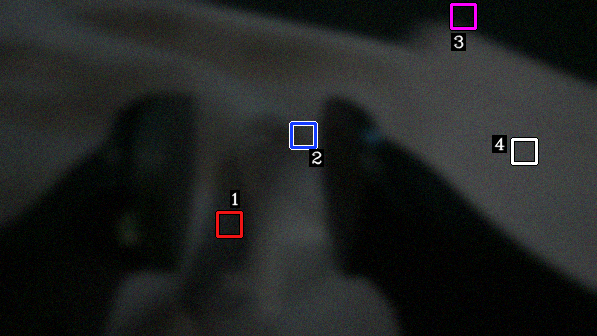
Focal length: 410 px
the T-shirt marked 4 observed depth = 188 millimeters
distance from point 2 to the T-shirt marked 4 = 95 millimeters
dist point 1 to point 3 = 139 millimeters
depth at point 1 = 167 millimeters
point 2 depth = 172 millimeters
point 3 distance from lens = 193 millimeters
